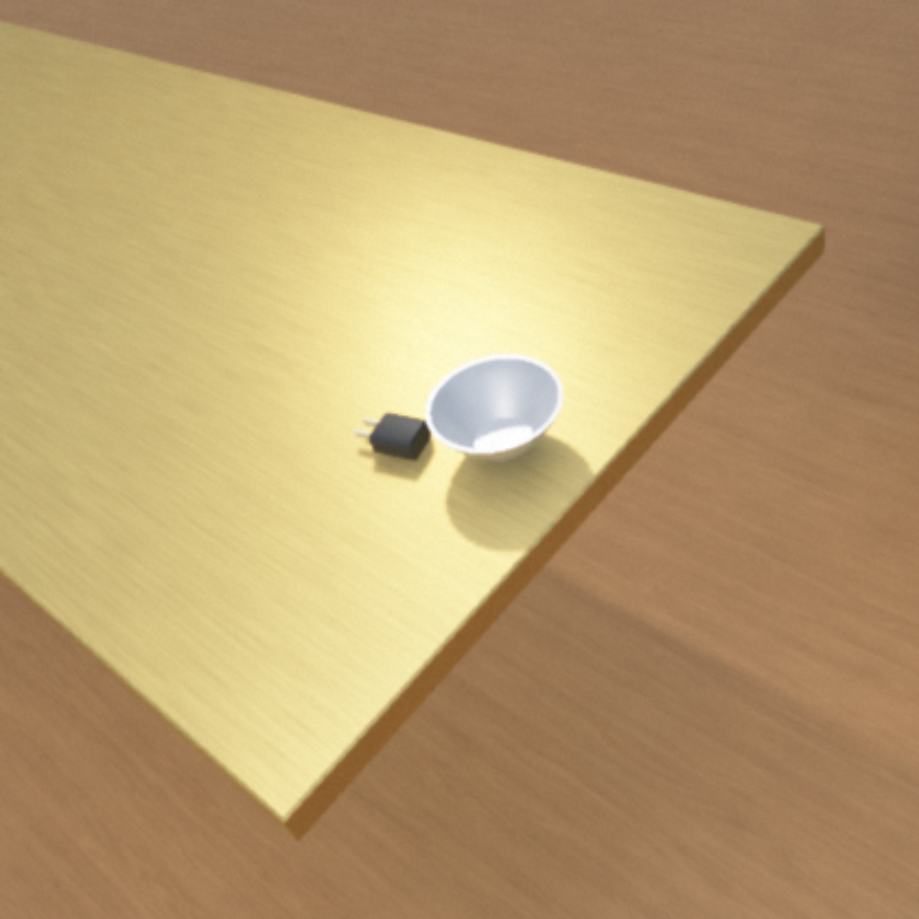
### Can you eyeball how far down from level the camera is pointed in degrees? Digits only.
45

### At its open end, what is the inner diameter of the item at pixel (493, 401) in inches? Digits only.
3.7

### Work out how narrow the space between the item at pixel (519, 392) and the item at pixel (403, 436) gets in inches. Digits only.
0.8

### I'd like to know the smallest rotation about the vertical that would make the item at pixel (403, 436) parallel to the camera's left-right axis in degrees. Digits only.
26

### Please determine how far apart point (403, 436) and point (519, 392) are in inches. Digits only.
3.6

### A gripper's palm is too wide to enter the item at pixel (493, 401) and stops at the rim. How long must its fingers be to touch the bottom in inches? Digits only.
1.5

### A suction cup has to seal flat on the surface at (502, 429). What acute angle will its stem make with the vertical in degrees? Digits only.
1

